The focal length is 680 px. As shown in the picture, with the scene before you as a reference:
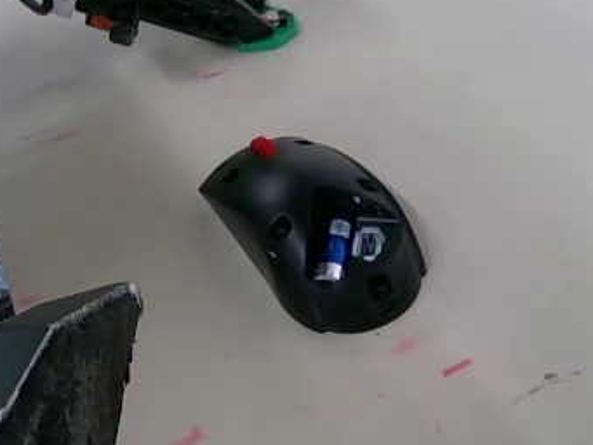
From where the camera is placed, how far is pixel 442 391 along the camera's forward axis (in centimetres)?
22.3

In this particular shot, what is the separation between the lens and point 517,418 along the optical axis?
8.36 inches

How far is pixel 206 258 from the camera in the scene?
0.282 metres

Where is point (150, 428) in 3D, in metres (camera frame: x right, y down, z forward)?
(-0.049, 0.069, 0.224)

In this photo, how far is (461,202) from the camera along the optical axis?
288mm

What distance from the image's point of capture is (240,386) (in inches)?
9.18

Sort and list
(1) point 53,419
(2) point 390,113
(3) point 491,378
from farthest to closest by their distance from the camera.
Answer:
(2) point 390,113 > (3) point 491,378 > (1) point 53,419

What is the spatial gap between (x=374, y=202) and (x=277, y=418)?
0.283 ft

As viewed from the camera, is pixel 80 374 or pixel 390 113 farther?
pixel 390 113

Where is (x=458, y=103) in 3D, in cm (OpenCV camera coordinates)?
(7.9, -5.8, 33.7)

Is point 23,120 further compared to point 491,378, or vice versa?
point 23,120

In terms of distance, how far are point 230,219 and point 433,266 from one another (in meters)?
0.083

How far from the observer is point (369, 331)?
0.802ft

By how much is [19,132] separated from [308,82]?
0.502 ft

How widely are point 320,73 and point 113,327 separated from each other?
29.8cm

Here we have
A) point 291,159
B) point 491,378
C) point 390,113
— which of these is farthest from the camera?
point 390,113

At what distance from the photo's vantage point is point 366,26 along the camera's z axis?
0.402 metres

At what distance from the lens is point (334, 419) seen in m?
0.220

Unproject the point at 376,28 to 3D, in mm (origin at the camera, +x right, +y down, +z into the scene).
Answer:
(46, -111, 399)

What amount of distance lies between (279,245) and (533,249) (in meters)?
0.099

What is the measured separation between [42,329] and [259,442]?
0.157 metres

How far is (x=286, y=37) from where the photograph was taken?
0.395 metres

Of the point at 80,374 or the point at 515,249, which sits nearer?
the point at 80,374
